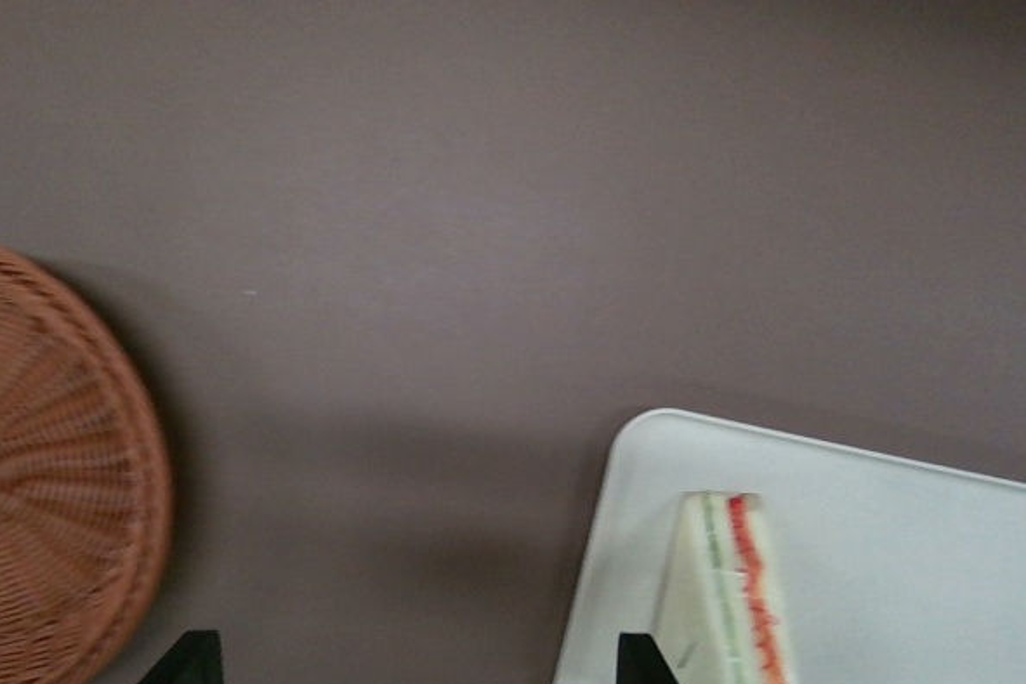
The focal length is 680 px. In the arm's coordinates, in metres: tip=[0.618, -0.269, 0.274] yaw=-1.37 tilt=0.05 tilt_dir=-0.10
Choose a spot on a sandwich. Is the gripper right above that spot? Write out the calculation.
Sandwich: pixel (731, 608)
Where the gripper would land: (447, 459)
Gap right in the picture ≈ 0.162 m
Gap up in the picture ≈ -0.079 m
Picture right, in the arm's axes = (cos(yaw), sin(yaw)) = (cos(-1.37), sin(-1.37)) = (0.199, -0.980)
Picture up, in the arm's axes = (-sin(yaw), cos(yaw)) = (0.980, 0.199)
Move = gap right * picture right + gap up * picture up = 0.162 * (0.199, -0.980) + (-0.079) * (0.980, 0.199) = (-0.045, -0.174) m
Target = tip + move = (0.618, -0.269) + (-0.045, -0.174) = (0.573, -0.443) m
Length of the move = sqrt((-0.045)^2 + (-0.174)^2) = 0.180 m
Lined up (within 0.02 m)? 0.180 >= 0.02, so no
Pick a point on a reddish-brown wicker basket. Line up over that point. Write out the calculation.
Reddish-brown wicker basket: pixel (21, 521)
Where the gripper would land: (447, 459)
Gap right in the picture ≈ -0.267 m
Gap up in the picture ≈ -0.032 m
Picture right, in the arm's axes = (cos(yaw), sin(yaw)) = (cos(-1.37), sin(-1.37)) = (0.199, -0.980)
Picture up, in the arm's axes = (-sin(yaw), cos(yaw)) = (0.980, 0.199)
Move = gap right * picture right + gap up * picture up = -0.267 * (0.199, -0.980) + (-0.032) * (0.980, 0.199) = (-0.084, 0.255) m
Target = tip + move = (0.618, -0.269) + (-0.084, 0.255) = (0.534, -0.014) m
Length of the move = sqrt((-0.084)^2 + 0.255^2) = 0.268 m
Lined up before moving (within 0.02 m)? 0.268 >= 0.02, so no
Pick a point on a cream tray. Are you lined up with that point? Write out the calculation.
Cream tray: pixel (922, 573)
Where the gripper would land: (447, 459)
Gap right in the picture ≈ 0.318 m
Gap up in the picture ≈ -0.084 m
Picture right, in the arm's axes = (cos(yaw), sin(yaw)) = (cos(-1.37), sin(-1.37)) = (0.199, -0.980)
Picture up, in the arm's axes = (-sin(yaw), cos(yaw)) = (0.980, 0.199)
Move = gap right * picture right + gap up * picture up = 0.318 * (0.199, -0.980) + (-0.084) * (0.980, 0.199) = (-0.019, -0.328) m
Target = tip + move = (0.618, -0.269) + (-0.019, -0.328) = (0.599, -0.597) m
Length of the move = sqrt((-0.019)^2 + (-0.328)^2) = 0.329 m
Lined up (within 0.02 m)? 0.329 >= 0.02, so no
